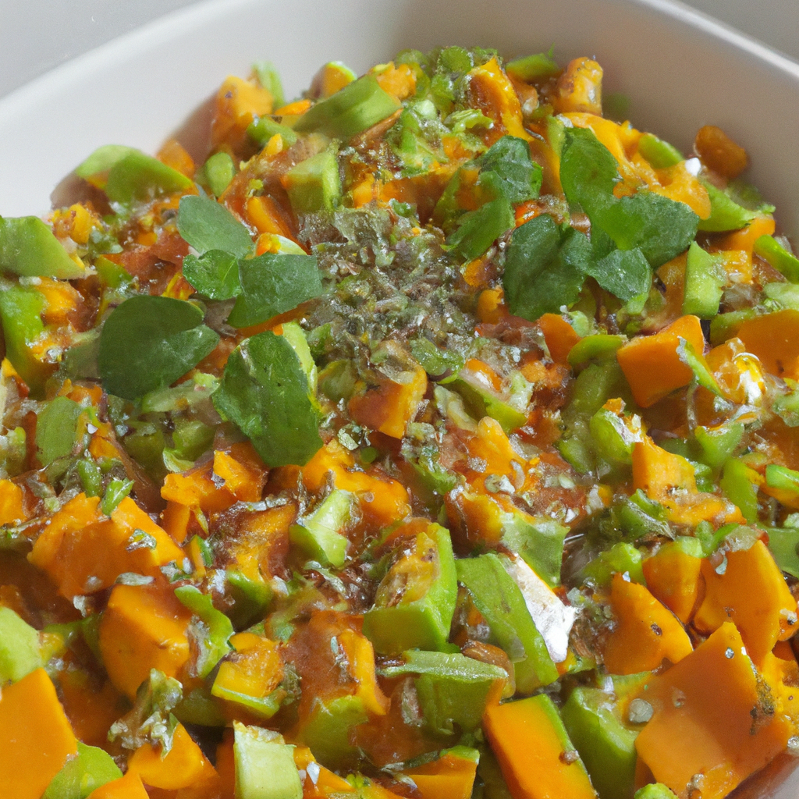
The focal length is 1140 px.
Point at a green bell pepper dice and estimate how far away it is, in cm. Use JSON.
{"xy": [507, 620], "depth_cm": 17.3}
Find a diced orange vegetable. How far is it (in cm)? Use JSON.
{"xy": [100, 545], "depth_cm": 17.3}
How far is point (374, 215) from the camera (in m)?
0.205
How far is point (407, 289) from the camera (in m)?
0.200
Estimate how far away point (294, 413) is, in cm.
18.0
